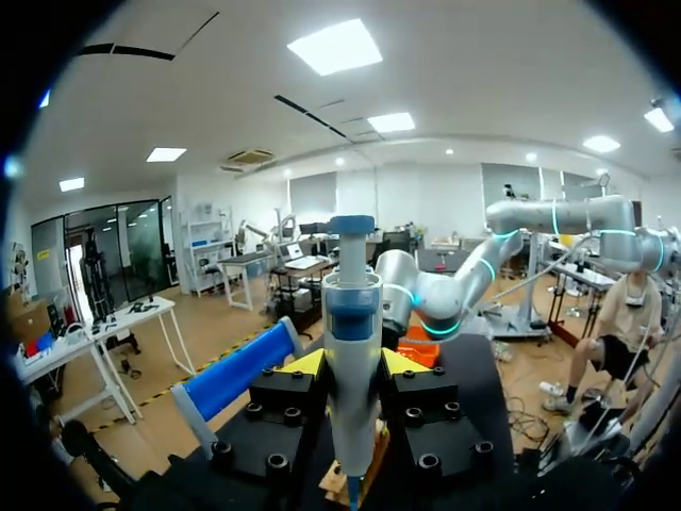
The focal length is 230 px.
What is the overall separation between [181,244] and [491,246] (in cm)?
506.9

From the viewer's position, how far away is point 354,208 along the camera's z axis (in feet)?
18.753

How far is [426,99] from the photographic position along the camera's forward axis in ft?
6.569

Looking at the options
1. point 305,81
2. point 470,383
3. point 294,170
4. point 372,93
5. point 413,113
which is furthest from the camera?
point 294,170

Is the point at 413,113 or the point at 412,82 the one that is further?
the point at 413,113

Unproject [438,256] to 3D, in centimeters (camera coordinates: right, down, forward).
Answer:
(102.0, -11.8, 250.8)

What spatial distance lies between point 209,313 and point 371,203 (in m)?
4.395

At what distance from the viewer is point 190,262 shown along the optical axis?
3.807m

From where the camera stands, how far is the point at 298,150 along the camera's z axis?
386.6 centimetres

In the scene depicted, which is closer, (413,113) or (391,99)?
(391,99)

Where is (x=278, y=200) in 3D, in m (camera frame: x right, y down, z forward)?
(-2.175, -1.942, 6.261)

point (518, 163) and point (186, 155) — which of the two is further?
point (518, 163)

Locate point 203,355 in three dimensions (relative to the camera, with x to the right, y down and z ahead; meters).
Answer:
(-1.574, 0.946, 1.895)

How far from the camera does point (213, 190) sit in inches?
166.80

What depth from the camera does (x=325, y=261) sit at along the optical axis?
260.5 centimetres

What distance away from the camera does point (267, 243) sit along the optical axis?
2.847 m

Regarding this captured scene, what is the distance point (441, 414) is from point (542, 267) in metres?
5.681

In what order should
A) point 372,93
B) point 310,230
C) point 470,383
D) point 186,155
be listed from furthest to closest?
point 310,230 → point 186,155 → point 372,93 → point 470,383

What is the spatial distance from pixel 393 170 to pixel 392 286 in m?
5.344

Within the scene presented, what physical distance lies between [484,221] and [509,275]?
1.449m

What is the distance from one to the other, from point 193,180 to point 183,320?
300.7 cm

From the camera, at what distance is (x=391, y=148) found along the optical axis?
3.859 m

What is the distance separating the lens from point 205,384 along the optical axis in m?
0.260
